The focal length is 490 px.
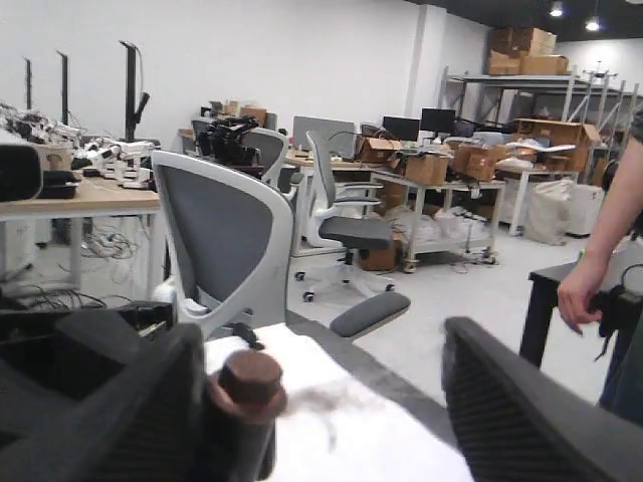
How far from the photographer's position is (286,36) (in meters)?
5.109

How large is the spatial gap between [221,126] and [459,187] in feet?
6.733

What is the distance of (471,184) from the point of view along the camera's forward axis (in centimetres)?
368.1

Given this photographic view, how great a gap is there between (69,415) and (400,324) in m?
2.698

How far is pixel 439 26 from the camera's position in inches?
243.24

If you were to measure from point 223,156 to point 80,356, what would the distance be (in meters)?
2.058

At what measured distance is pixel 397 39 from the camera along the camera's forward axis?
5.867 m

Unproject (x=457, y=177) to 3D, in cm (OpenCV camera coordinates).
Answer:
(102.8, -30.7, 373.7)

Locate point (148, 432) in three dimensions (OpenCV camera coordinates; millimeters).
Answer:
(-29, 36, 84)

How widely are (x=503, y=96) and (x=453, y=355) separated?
23.132 ft

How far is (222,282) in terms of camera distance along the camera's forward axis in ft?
3.953

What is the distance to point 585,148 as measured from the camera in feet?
17.236

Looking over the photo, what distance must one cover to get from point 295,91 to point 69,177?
387.4 centimetres

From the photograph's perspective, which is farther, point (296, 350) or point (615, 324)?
point (615, 324)

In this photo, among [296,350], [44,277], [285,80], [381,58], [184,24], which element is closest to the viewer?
[296,350]

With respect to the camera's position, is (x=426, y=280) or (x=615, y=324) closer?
(x=615, y=324)

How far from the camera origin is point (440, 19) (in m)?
6.169

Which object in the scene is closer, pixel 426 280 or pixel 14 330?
pixel 14 330

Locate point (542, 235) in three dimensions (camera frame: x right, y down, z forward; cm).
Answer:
(221.5, 17.9, 498.9)

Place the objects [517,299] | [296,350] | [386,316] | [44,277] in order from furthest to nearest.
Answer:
[517,299]
[44,277]
[386,316]
[296,350]

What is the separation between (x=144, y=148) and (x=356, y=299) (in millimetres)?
1544

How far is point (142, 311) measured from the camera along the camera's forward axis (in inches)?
8.10

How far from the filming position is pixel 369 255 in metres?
3.330
